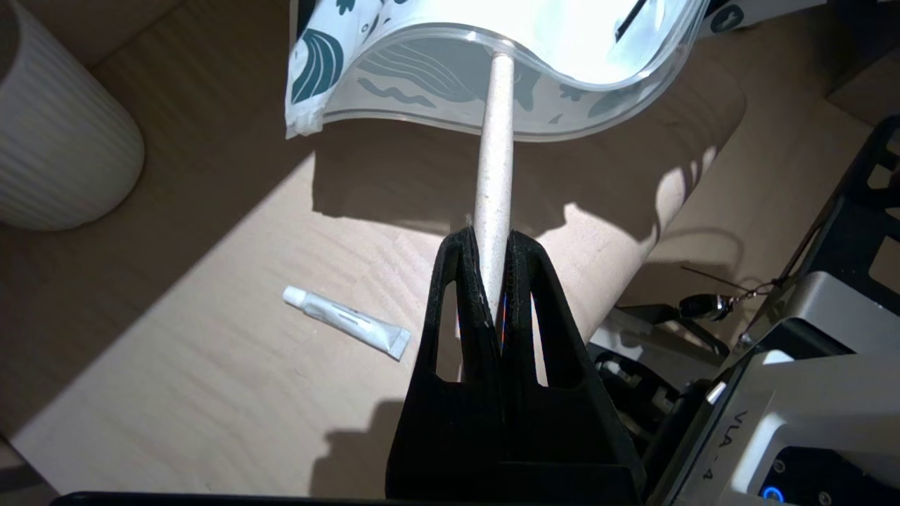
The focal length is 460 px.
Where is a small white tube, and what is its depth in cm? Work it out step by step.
Position in the image: (346, 322)
Edges: (287, 286), (406, 347)
Size in pixels = √((406 - 287)² + (347 - 286)²) = 134 px
Physical size ≈ 7.4 cm
Distance from the camera = focal length × physical size / size in pixels = 460 × 7.4 / 134 = 25.4 cm
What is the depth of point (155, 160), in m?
0.278
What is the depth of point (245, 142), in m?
0.287
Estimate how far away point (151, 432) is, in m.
0.234
